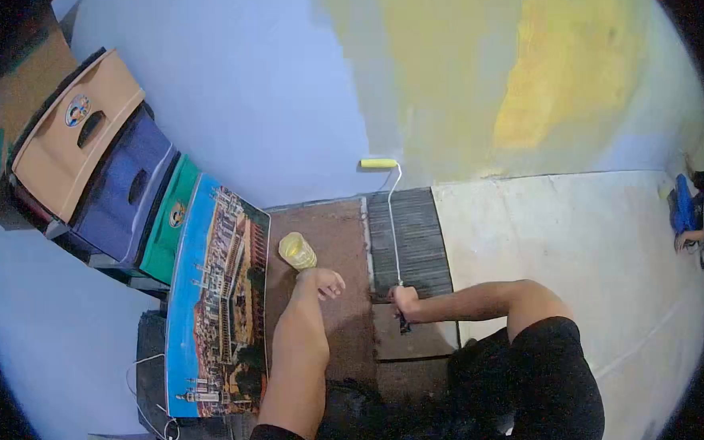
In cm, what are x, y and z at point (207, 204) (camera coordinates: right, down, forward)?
(-46.0, -4.8, 68.4)

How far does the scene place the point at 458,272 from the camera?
2.471ft

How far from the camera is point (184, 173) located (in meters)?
0.623

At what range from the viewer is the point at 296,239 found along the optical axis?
0.749m

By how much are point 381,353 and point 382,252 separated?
1.123 feet

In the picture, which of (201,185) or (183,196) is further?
(201,185)

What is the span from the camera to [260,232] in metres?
0.903

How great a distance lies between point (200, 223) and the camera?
2.093 feet

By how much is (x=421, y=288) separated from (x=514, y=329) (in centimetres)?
46.8

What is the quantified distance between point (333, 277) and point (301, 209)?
0.412 meters

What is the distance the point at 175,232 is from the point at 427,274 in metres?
0.777

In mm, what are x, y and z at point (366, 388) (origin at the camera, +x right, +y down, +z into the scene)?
(46, 508, 615)

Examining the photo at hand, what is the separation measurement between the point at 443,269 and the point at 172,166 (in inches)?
36.08

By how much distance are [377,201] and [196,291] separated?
698mm

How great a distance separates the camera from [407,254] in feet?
2.625

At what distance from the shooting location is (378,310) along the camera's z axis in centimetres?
74.5

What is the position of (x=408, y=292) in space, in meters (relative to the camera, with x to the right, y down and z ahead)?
(0.141, 0.181, 0.588)

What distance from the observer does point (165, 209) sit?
1.788 feet

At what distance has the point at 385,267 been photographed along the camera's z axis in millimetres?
812
